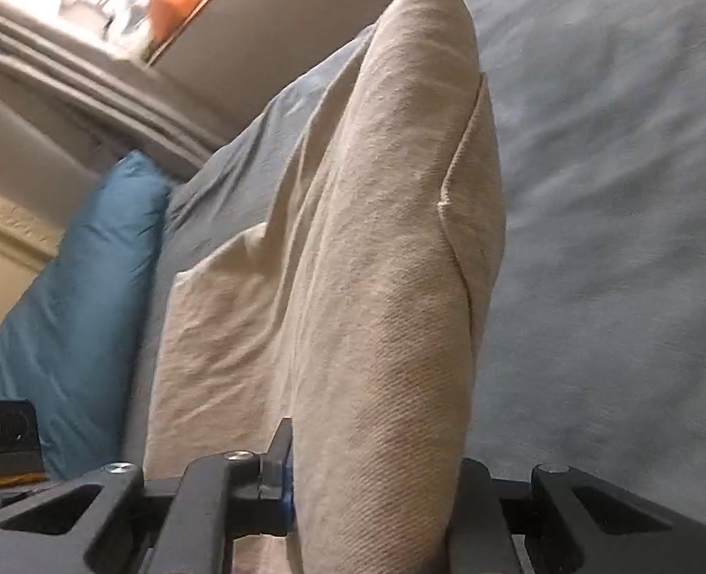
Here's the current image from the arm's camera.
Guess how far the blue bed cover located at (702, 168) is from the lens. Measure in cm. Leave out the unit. 33.8
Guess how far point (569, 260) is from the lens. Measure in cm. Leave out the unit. 39.4
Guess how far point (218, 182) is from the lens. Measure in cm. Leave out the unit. 94.9
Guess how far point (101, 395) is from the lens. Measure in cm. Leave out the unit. 77.2
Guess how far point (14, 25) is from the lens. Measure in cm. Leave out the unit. 121.4
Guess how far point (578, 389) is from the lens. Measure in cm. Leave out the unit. 34.6
